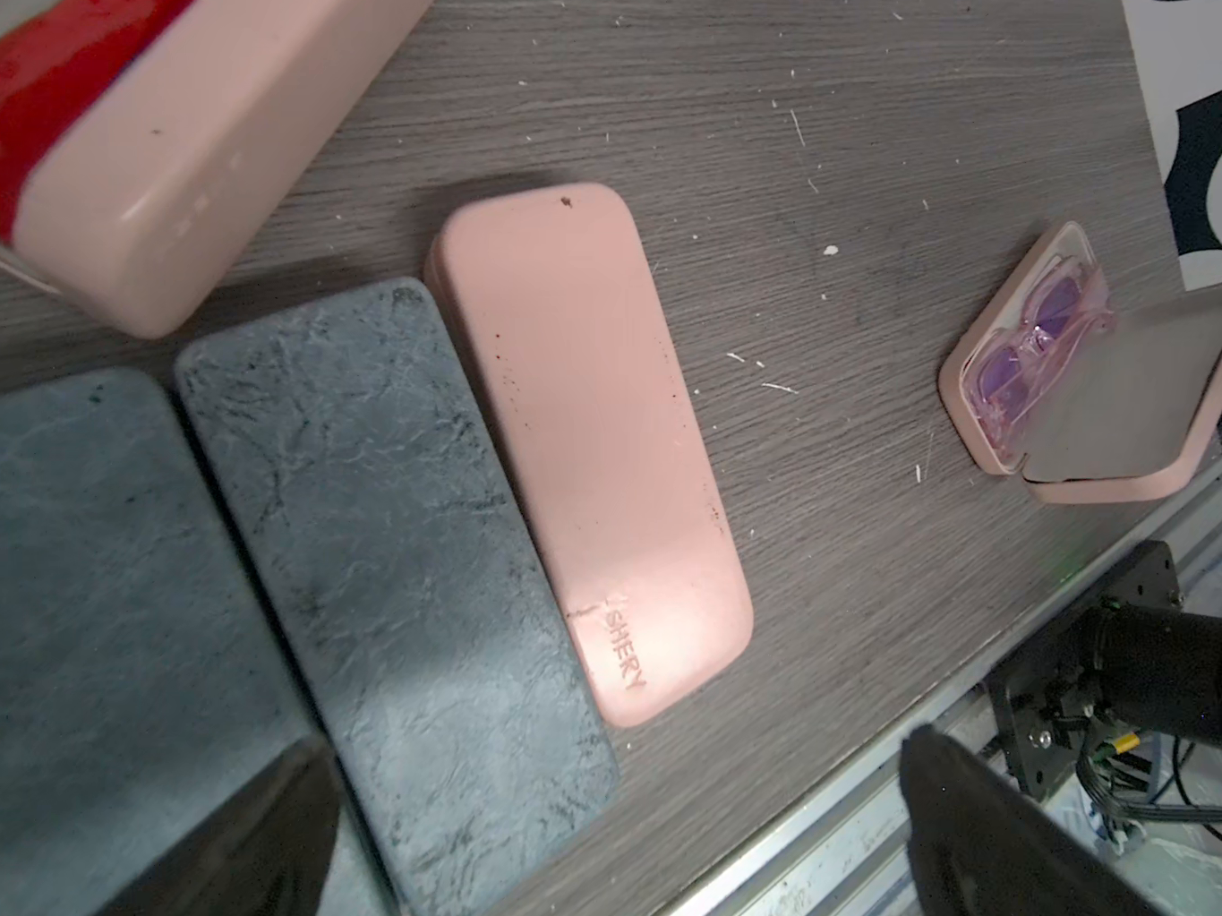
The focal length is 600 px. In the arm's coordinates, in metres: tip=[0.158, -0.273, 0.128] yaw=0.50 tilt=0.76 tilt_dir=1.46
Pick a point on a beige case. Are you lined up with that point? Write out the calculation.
Beige case: pixel (1123, 422)
Going straight down, the gripper lands at: (473, 670)
Error right in the image ≈ 0.326 m
Error up in the image ≈ 0.082 m
Image right, in the arm's axes = (cos(yaw), sin(yaw)) = (cos(0.50), sin(0.50)) = (0.878, 0.479)
Image up, in the arm's axes = (-sin(yaw), cos(yaw)) = (-0.479, 0.878)
Move = error right · image right + error up · image up = 0.326 · (0.878, 0.479) + 0.082 · (-0.479, 0.878) = (0.247, 0.228) m
Goal = tip + move = (0.158, -0.273) + (0.247, 0.228) = (0.405, -0.045) m
Distance to move = √(0.247² + 0.228²) = 0.336 m
Lined up (within 0.02 m)? 0.336 ≥ 0.02, so no
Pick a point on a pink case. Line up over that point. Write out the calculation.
Pink case: pixel (538, 269)
Going straight down, the gripper lands at: (473, 670)
Error right in the image ≈ 0.018 m
Error up in the image ≈ 0.110 m
Image right, in the arm's axes = (cos(yaw), sin(yaw)) = (cos(0.50), sin(0.50)) = (0.878, 0.479)
Image up, in the arm's axes = (-sin(yaw), cos(yaw)) = (-0.479, 0.878)
Move = error right · image right + error up · image up = 0.018 · (0.878, 0.479) + 0.110 · (-0.479, 0.878) = (-0.037, 0.105) m
Goal = tip + move = (0.158, -0.273) + (-0.037, 0.105) = (0.121, -0.168) m
Distance to move = √((-0.037)² + 0.105²) = 0.111 m
Lined up before the move (within 0.02 m)? 0.111 ≥ 0.02, so no
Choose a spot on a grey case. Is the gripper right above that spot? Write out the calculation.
Grey case: pixel (329, 403)
Going straight down, the gripper lands at: (473, 670)
Error right in the image ≈ -0.039 m
Error up in the image ≈ 0.066 m
Image right, in the arm's axes = (cos(yaw), sin(yaw)) = (cos(0.50), sin(0.50)) = (0.878, 0.479)
Image up, in the arm's axes = (-sin(yaw), cos(yaw)) = (-0.479, 0.878)
Move = error right · image right + error up · image up = -0.039 · (0.878, 0.479) + 0.066 · (-0.479, 0.878) = (-0.066, 0.039) m
Goal = tip + move = (0.158, -0.273) + (-0.066, 0.039) = (0.092, -0.234) m
Distance to move = √((-0.066)² + 0.039²) = 0.077 m
Lined up (within 0.02 m)? 0.077 ≥ 0.02, so no
